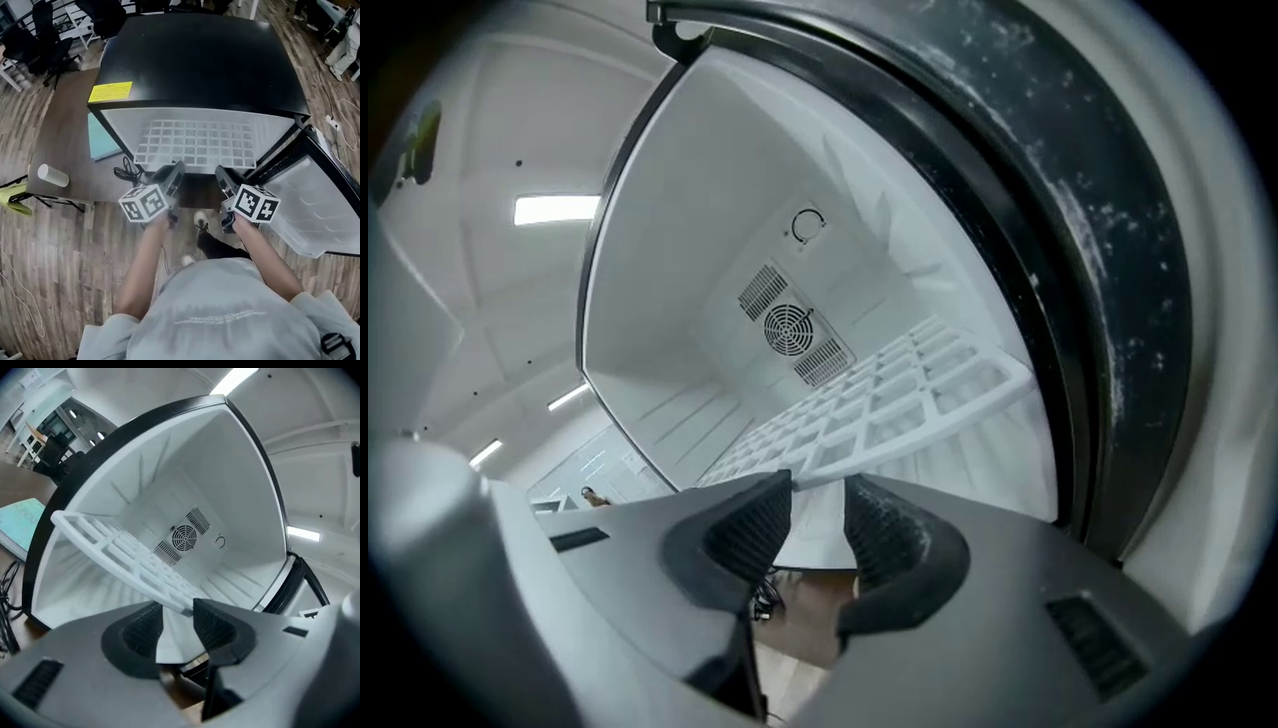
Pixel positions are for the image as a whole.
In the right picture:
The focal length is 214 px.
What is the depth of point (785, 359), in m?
0.343
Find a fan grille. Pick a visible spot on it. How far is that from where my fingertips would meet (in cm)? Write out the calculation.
Where the fingertips would meet: pixel (806, 464), depth ≈ 10.7 cm
Fan grille: pixel (785, 330), depth ≈ 32.2 cm
Forward = object depth − fingertip depth = 32.2 − 10.7 = 21.5 cm
Right of the fingertips ≈ -4.6 cm
Down from the fingertips ≈ -10.5 cm
Total distance = √(forward² + right² + down²) = √(21.5² + (-4.6)² + (-10.5)²) = 24.4 cm
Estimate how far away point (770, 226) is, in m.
0.265
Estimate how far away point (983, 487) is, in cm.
17.5
